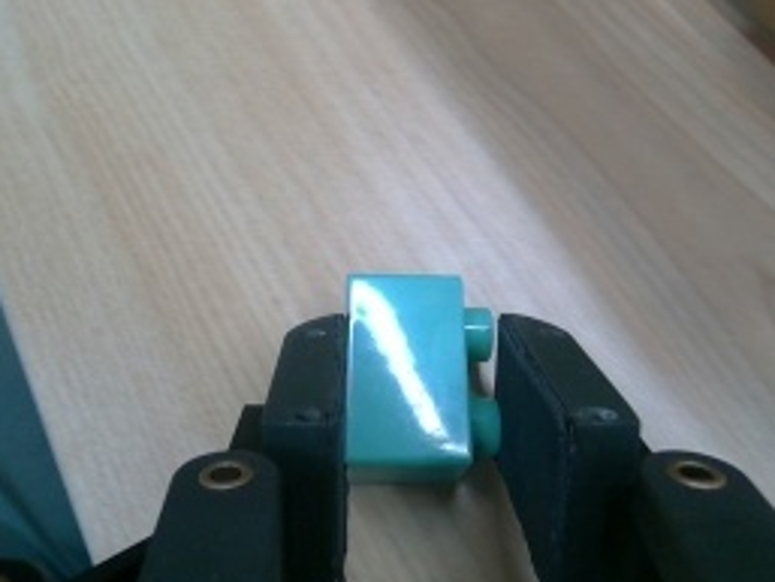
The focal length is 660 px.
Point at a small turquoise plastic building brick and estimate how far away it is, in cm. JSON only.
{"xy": [420, 426], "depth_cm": 8.7}
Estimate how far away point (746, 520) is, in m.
0.061
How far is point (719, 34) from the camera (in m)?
0.141
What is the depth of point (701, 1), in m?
0.145
